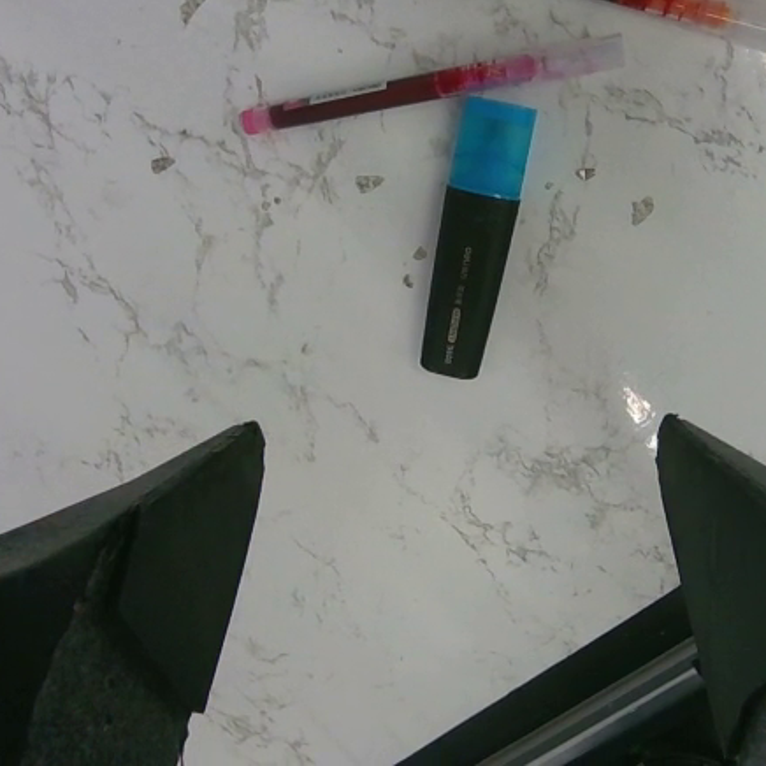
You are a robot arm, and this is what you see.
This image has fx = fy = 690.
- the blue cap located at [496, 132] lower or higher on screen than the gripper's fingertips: Higher.
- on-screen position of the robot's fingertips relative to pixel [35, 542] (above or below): Above.
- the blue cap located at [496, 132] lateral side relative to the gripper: Right.
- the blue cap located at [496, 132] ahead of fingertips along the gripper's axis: 13.1 centimetres.
